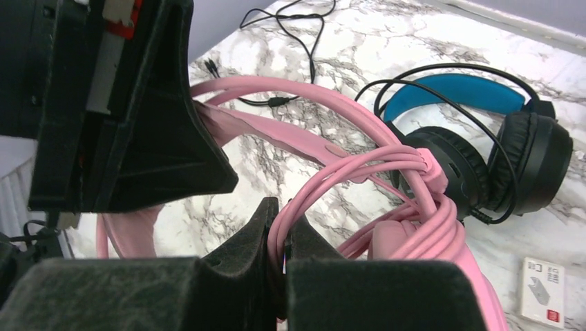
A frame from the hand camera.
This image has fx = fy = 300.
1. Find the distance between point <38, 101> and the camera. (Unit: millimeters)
I'd estimate 96 mm.
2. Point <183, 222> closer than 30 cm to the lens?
no
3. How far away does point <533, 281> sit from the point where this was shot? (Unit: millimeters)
274 mm or so.
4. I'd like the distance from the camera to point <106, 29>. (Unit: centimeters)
Somewhere near 9 cm.
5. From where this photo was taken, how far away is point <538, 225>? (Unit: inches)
Depth: 12 in.
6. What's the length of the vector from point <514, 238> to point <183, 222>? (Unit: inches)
It's about 16 in.
